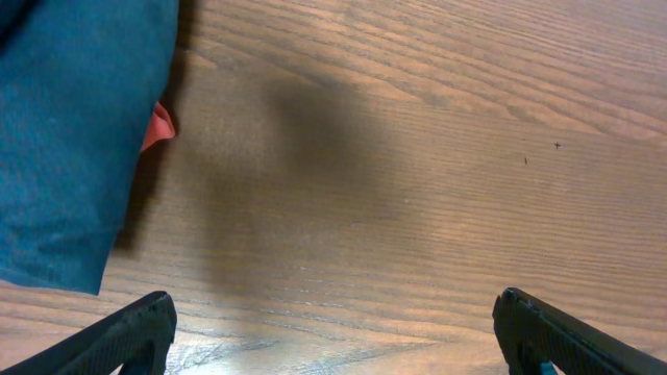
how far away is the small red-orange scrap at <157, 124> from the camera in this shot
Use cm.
Its depth is about 20.2 cm.
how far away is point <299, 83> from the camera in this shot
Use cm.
Its depth is about 25.6 cm.
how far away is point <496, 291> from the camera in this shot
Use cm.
Its depth is about 25.1 cm.
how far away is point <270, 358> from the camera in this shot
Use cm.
Its depth is about 21.0 cm.
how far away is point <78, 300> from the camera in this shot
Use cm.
Its depth is about 19.6 cm.
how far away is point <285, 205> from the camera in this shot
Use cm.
Its depth is about 23.3 cm.
